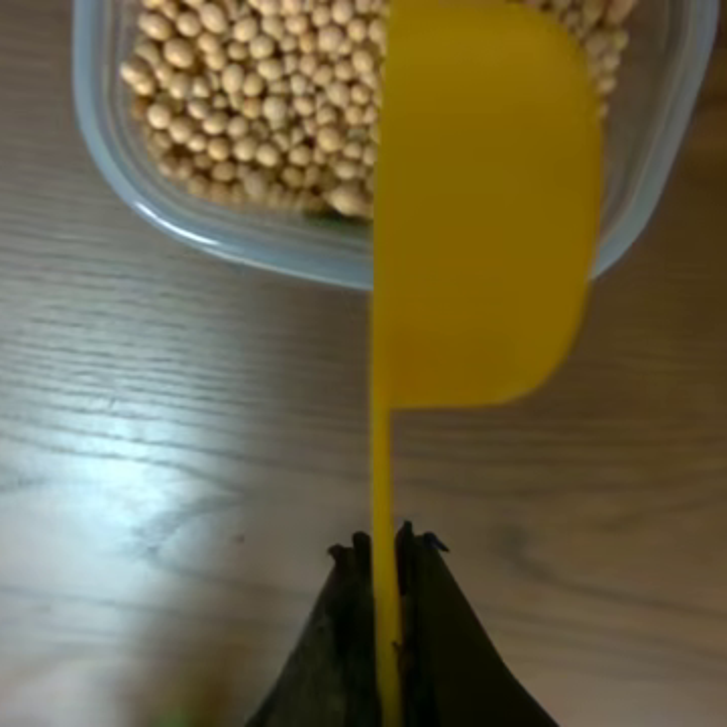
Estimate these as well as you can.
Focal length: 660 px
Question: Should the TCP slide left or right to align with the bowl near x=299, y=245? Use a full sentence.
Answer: Horizontally, the bowl near x=299, y=245 is offset from the gripper to the left.

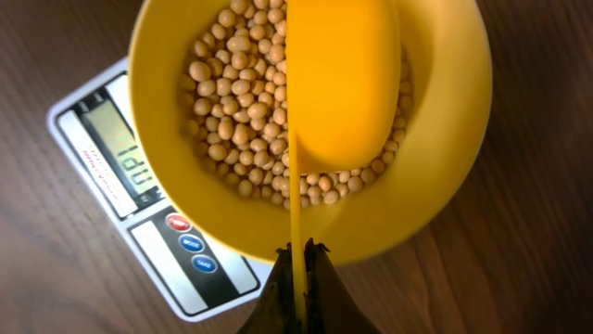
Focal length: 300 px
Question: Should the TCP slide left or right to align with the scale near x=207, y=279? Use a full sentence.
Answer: Horizontally, the scale near x=207, y=279 is offset from the gripper to the left.

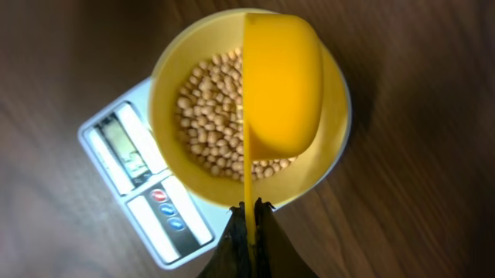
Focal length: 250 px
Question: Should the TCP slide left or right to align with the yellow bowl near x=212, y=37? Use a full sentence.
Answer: Horizontally, the yellow bowl near x=212, y=37 is offset from the gripper to the left.

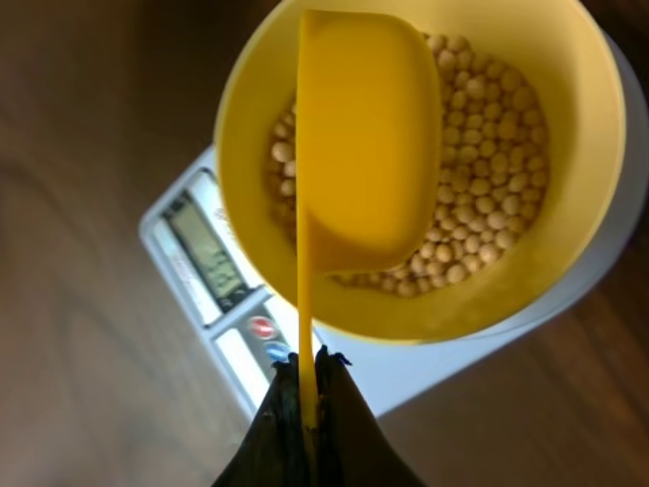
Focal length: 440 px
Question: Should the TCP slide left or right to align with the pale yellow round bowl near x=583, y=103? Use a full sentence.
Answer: Horizontally, the pale yellow round bowl near x=583, y=103 is offset from the gripper to the right.

